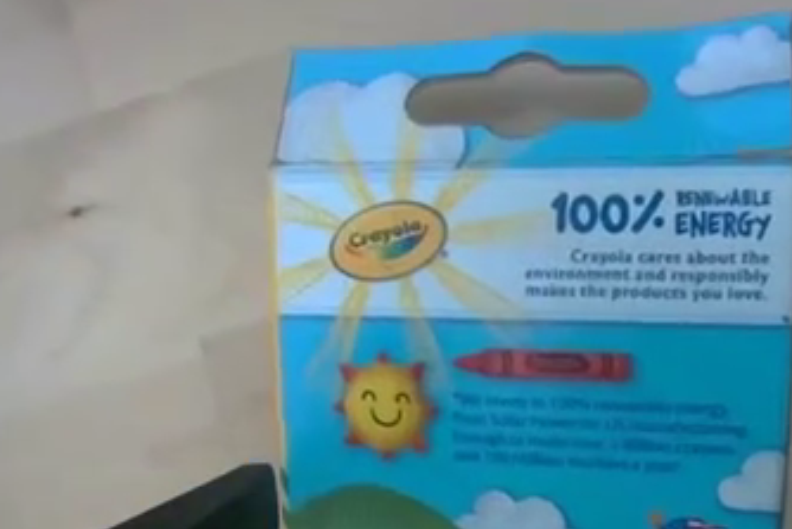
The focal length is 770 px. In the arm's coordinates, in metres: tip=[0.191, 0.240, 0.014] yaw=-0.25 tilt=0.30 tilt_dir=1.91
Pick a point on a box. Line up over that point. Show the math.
Box: at (539, 402)
Where the gripper would land: (567, 494)
Error right in the image ≈ -0.002 m
Error up in the image ≈ 0.015 m
Image right, in the arm's axes = (cos(yaw), sin(yaw)) = (cos(-0.25), sin(-0.25)) = (0.969, -0.247)
Image up, in the arm's axes = (-sin(yaw), cos(yaw)) = (0.247, 0.969)
Move = error right × image right + error up × image up = -0.002 × (0.969, -0.247) + 0.015 × (0.247, 0.969) = (0.002, 0.015) m
New position = tip + move = (0.191, 0.240) + (0.002, 0.015) = (0.193, 0.255) m
Length of the move = √(0.002² + 0.015²) = 0.015 m
Lined up to begin with (within 0.02 m)? 0.015 < 0.02, so yes
